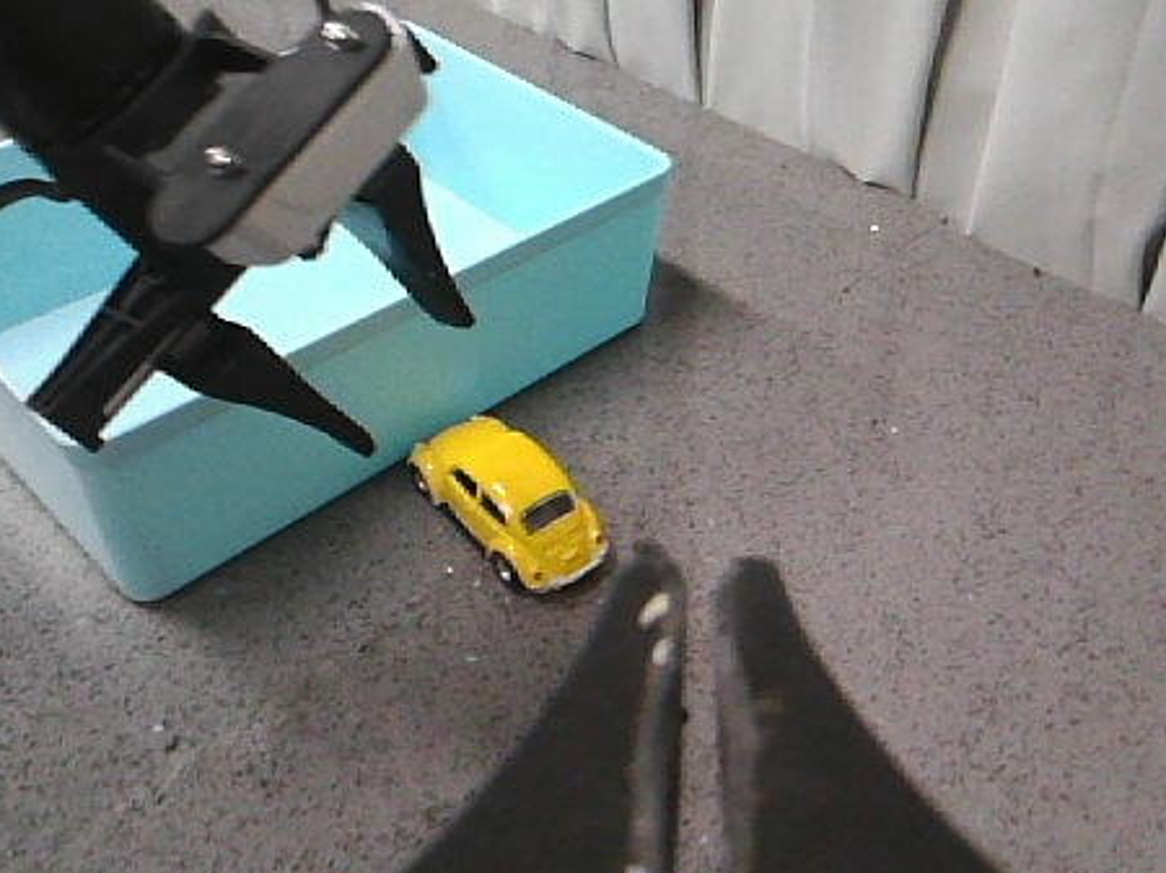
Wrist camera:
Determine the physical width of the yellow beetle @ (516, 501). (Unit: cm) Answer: roughly 4.8 cm
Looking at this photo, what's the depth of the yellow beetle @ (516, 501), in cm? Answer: Somewhere near 53.9 cm.
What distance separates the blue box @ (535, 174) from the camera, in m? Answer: Maybe 0.724 m.
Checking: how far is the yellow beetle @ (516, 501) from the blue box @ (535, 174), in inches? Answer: They're about 9.6 in apart.
